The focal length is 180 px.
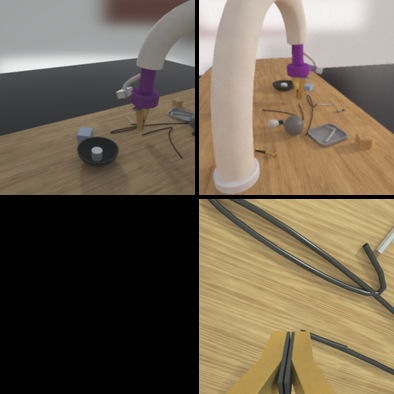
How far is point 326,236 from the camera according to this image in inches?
4.40

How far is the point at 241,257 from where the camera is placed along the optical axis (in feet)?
0.390

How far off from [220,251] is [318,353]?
101 millimetres

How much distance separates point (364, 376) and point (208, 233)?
0.155 m

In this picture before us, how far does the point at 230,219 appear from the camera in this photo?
4.27 inches

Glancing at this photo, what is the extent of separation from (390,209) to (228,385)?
0.580 feet

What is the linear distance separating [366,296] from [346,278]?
1.9cm

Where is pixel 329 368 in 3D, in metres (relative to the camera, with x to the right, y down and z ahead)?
(0.027, 0.058, 0.147)

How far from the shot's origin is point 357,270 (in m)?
0.118

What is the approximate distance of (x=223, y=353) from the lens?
0.147 metres

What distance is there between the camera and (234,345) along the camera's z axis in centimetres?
14.3

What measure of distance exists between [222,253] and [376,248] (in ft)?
0.317

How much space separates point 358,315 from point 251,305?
0.076 m

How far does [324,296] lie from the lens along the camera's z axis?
0.126 m

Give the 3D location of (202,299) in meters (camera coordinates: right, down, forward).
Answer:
(-0.065, 0.002, 0.131)

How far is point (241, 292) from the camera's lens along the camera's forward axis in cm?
12.7

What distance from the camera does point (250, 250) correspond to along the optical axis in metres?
0.117

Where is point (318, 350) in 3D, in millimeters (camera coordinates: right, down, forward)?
(17, 42, 142)
